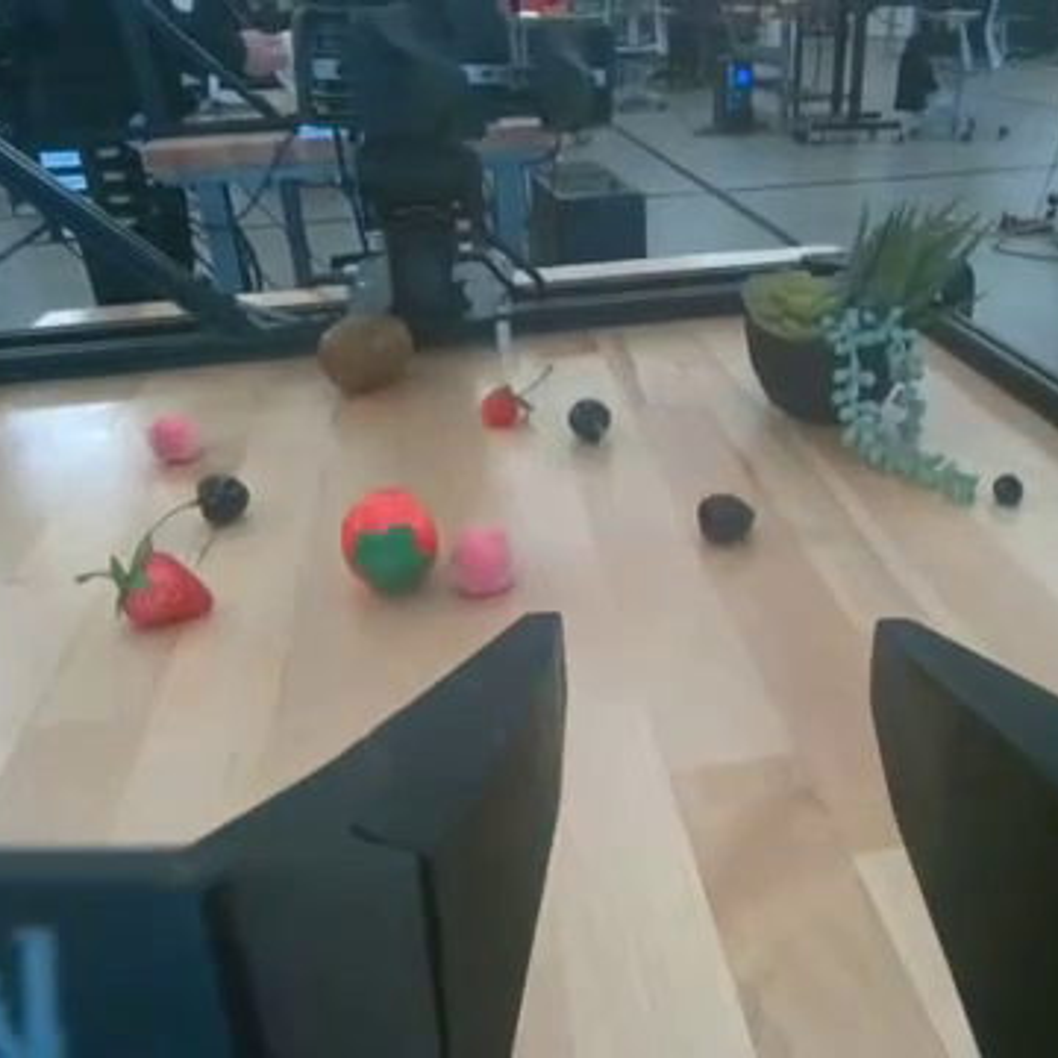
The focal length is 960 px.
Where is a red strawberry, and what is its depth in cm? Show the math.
Location: (163, 601)
Endpoints: (126, 615), (172, 558)
Apparent span = √((172 − 126)² + (615 − 558)²) = 73 px
Real span ≈ 3.0 cm
Distance = focal length × real span / apparent span = 960 × 3.0 / 73 = 39.5 cm
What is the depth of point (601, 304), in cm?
73.2
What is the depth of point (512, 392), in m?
0.580
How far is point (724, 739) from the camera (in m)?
0.334
